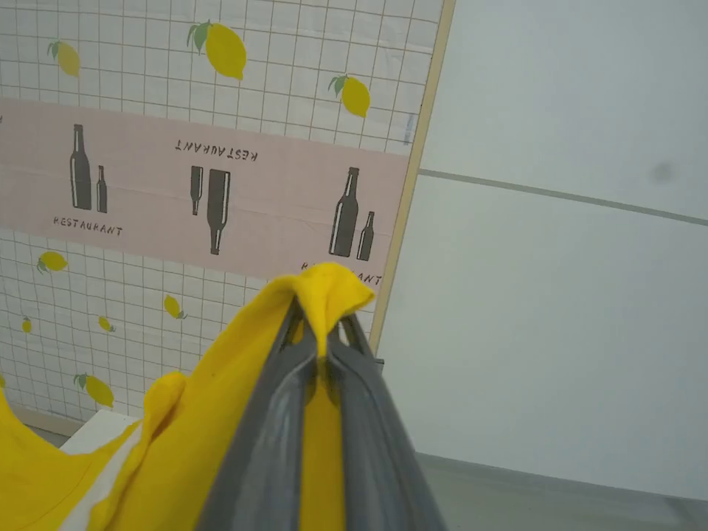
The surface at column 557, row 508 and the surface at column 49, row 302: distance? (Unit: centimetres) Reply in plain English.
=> The distance from the surface at column 557, row 508 to the surface at column 49, row 302 is 150.8 centimeters.
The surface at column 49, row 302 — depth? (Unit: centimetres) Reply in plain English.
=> The camera sees the surface at column 49, row 302 at a depth of 81.2 centimeters.
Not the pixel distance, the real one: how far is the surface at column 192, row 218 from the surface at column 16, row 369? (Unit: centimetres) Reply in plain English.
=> The distance from the surface at column 192, row 218 to the surface at column 16, row 369 is 71.3 centimeters.
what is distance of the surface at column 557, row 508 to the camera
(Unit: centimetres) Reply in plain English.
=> The scene depth at the surface at column 557, row 508 is 110.8 centimeters.
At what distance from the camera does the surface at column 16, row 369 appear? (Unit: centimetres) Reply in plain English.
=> The surface at column 16, row 369 appears at a camera distance of 87.6 centimeters.
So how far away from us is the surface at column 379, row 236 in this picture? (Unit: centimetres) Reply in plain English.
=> In this image, the depth of the surface at column 379, row 236 is roughly 74.9 centimeters.
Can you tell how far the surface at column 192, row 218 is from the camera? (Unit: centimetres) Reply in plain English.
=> Judging by eye, the surface at column 192, row 218 is 74.5 centimeters from the camera.
